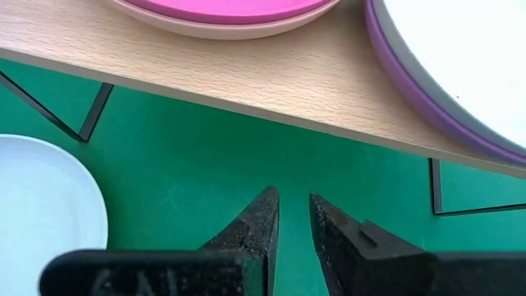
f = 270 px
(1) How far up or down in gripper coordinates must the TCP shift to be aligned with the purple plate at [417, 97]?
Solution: up: 3.3 centimeters
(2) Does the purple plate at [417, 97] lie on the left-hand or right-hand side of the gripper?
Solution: right
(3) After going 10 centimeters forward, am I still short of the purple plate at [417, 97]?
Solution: no
